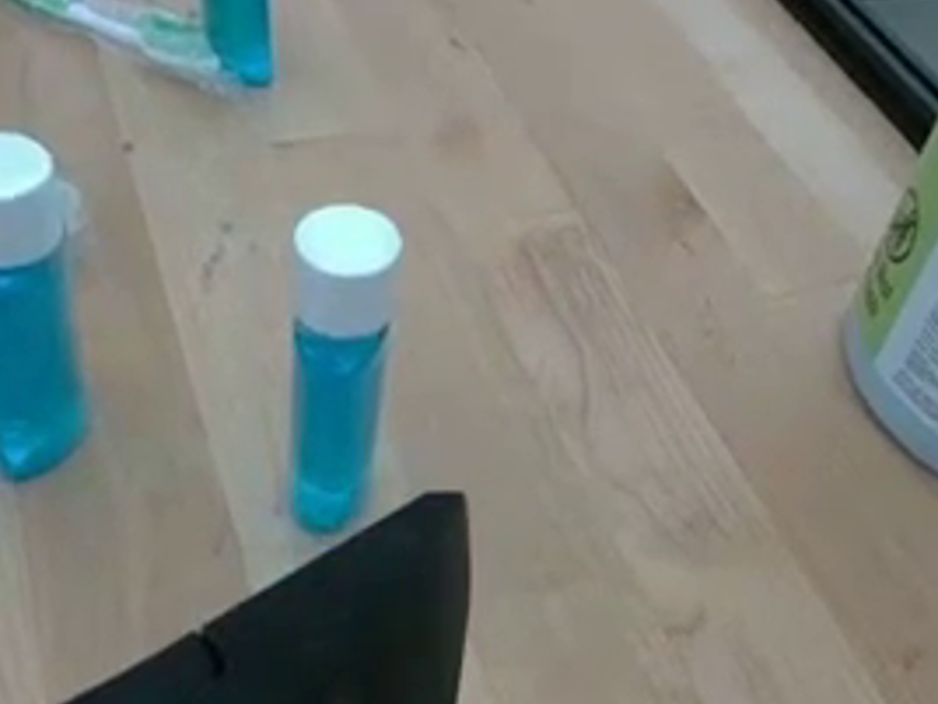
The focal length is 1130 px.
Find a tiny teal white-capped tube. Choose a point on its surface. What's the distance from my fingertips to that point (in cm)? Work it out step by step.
Where the fingertips would meet: pixel (747, 532), depth ≈ 10.9 cm
Tiny teal white-capped tube: pixel (344, 236), depth ≈ 23.8 cm
Forward = object depth − fingertip depth = 23.8 − 10.9 = 12.9 cm
Right of the fingertips ≈ -7.2 cm
Down from the fingertips ≈ -4.0 cm
Distance = √(forward² + right² + down²) = √(12.9² + (-7.2)² + (-4.0)²) = 15.3 cm
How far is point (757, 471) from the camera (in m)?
0.336
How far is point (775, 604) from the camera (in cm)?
30.5
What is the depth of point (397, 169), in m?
0.396
